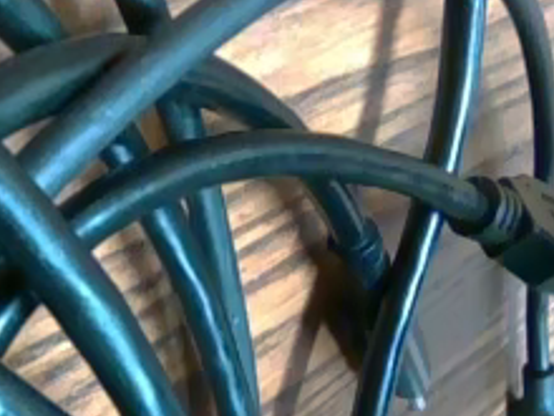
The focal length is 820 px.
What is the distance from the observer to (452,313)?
146 millimetres

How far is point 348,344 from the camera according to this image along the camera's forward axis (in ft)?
0.409

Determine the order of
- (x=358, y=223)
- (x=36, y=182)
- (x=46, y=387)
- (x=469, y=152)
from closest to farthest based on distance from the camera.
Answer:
1. (x=36, y=182)
2. (x=46, y=387)
3. (x=358, y=223)
4. (x=469, y=152)

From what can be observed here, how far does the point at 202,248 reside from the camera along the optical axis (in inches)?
3.53

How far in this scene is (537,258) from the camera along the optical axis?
11.9 centimetres

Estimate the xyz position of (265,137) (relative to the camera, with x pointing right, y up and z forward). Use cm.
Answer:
(-0.1, 0.7, 8.3)

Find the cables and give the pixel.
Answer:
(46, 124)

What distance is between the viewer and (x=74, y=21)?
8.0cm

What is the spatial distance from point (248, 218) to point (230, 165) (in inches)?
0.97

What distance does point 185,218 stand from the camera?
0.087 meters

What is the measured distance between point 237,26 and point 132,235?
0.026m

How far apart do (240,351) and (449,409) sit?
0.234ft

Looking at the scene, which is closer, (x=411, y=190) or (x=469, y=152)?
(x=411, y=190)

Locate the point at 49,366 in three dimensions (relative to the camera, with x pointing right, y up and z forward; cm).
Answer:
(-2.4, -1.7, 8.4)

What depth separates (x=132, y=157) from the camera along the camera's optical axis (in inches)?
3.11

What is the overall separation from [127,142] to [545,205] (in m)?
0.068

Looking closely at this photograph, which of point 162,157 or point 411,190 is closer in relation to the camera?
point 162,157

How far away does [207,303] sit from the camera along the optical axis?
0.293ft
